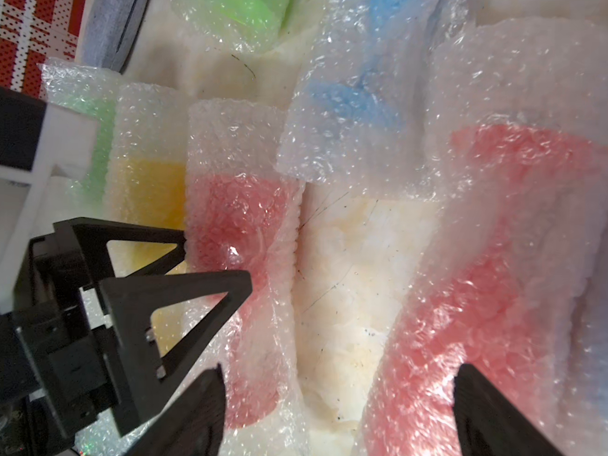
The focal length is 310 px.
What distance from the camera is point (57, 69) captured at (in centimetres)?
33.4

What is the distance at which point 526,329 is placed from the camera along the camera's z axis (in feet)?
0.417

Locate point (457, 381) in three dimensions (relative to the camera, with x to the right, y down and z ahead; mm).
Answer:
(47, 43, 92)

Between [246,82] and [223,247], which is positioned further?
[246,82]

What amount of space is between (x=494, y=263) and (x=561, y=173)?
0.047 metres

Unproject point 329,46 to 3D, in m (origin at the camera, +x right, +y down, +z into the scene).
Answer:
(0.016, -0.100, 0.180)

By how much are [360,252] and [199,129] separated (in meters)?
0.149

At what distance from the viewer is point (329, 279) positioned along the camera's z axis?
0.263 meters

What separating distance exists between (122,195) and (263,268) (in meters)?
0.146

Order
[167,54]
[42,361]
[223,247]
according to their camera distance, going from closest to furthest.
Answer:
[42,361] < [223,247] < [167,54]

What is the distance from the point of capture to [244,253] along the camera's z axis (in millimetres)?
237

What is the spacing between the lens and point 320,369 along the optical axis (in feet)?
0.869

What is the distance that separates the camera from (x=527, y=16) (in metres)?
0.189

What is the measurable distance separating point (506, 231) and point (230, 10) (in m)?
0.253

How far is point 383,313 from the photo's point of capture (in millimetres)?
237

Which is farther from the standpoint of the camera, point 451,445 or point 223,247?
point 223,247

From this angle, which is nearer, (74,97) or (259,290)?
(259,290)

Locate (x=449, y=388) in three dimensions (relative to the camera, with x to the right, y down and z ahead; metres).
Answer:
(0.065, 0.066, 0.134)

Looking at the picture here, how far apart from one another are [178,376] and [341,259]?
136 millimetres

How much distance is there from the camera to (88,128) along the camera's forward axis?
0.165 m

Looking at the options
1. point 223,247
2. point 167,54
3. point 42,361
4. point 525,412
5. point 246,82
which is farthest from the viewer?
point 167,54

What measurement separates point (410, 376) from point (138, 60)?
1.610 feet

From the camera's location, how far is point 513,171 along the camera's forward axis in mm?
134
